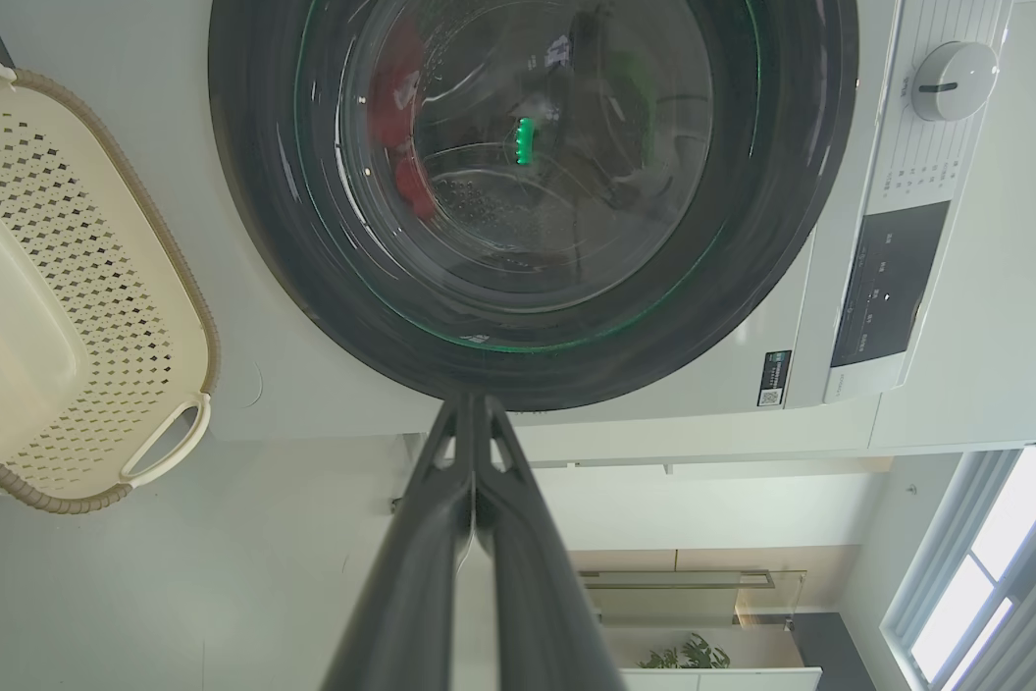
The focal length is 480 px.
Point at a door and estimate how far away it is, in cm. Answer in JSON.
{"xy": [265, 181], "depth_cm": 38.7}
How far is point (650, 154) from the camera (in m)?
0.395
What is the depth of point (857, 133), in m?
0.345
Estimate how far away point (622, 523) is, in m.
3.852
